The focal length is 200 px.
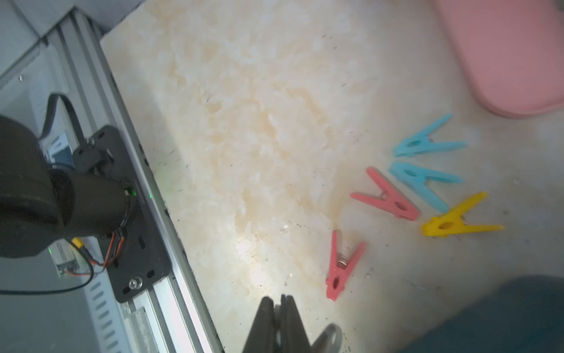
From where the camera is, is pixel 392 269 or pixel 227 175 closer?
pixel 392 269

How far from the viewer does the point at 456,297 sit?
162 mm

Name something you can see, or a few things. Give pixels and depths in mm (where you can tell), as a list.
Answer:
- rail (184, 279): 213 mm
- grey clothespin (328, 336)

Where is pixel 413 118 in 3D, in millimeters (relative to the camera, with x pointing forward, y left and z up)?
(186, -127, 57)

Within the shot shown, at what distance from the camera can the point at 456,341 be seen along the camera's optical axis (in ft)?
0.51

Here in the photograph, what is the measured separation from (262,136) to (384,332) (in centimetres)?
20.6

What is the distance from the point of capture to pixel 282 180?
206mm

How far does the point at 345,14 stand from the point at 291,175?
0.572 ft

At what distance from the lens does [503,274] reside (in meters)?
0.16

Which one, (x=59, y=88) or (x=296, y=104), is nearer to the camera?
(x=296, y=104)

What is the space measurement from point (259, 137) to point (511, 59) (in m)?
0.24

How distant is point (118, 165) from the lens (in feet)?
0.76

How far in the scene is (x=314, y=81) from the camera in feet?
0.70

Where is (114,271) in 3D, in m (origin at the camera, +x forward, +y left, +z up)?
(0.214, 0.179, -0.088)

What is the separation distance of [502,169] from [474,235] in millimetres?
57

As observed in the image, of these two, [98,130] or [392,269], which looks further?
[98,130]

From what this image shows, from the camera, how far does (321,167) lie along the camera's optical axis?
0.652 ft

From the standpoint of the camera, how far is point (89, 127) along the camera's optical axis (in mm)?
253
